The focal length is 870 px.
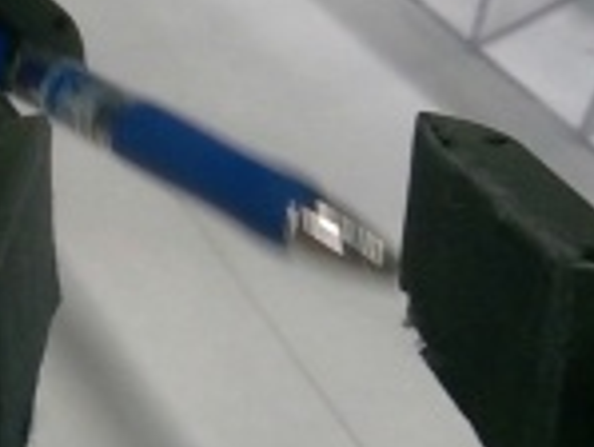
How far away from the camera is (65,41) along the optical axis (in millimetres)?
171

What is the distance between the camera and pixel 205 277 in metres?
0.22

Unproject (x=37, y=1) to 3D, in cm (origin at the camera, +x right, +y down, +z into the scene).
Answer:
(-5.3, -4.5, 16.8)

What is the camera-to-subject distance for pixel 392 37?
0.27 m

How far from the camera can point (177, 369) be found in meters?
0.21

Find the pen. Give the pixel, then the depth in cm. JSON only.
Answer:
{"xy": [189, 157], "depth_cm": 13.9}

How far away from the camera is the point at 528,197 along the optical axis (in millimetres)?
84

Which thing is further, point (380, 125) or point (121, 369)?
point (380, 125)

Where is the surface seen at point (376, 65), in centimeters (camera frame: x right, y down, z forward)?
(2.3, -4.7, 26.1)

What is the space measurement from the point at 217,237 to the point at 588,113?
0.10 m

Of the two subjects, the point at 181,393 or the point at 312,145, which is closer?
the point at 181,393

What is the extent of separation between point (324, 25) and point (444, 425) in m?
0.13

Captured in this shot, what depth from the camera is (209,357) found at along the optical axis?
208 mm

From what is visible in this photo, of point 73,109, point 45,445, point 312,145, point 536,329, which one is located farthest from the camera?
point 312,145

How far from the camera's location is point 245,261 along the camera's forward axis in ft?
0.73

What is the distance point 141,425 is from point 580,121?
0.470 feet

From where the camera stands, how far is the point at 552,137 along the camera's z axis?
24.8cm
